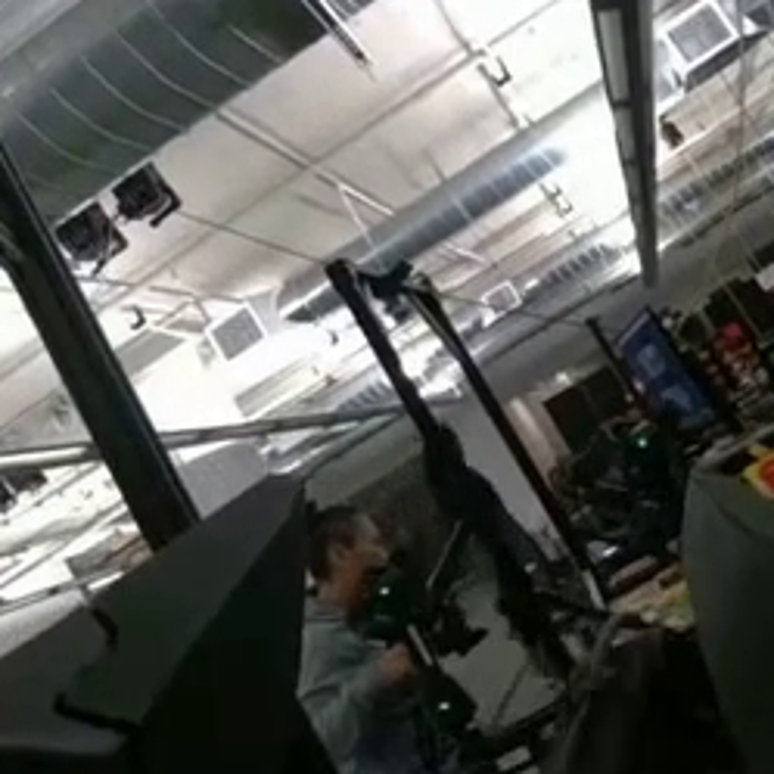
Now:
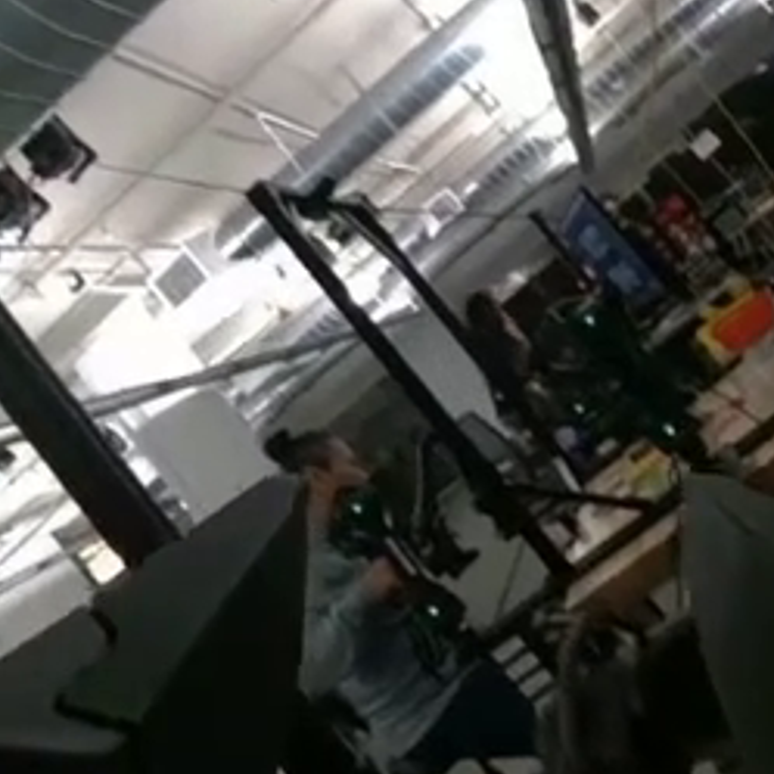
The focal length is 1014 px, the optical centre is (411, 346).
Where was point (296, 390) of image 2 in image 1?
[328, 456]
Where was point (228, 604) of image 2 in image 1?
on the gripper
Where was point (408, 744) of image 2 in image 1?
out of view
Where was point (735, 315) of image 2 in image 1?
out of view
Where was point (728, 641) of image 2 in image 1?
on the gripper
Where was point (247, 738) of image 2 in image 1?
on the gripper
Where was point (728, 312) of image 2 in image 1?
out of view
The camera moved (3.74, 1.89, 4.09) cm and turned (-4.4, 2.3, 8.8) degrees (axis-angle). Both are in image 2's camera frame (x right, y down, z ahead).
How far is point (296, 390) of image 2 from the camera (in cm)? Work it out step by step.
In image 1: (328, 456)
Lens distortion: small
Without the rotation = (328, 456) rotated by (4.4, -2.3, -8.8) degrees = (299, 393)
Disparity in x = 299 - 296 = 3 px, too small to triangulate
Estimated depth ~ 526.4 cm
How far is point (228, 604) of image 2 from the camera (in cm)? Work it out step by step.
In image 1: it moves with the camera, so can't triangulate
Estimated depth ~ 7.6 cm
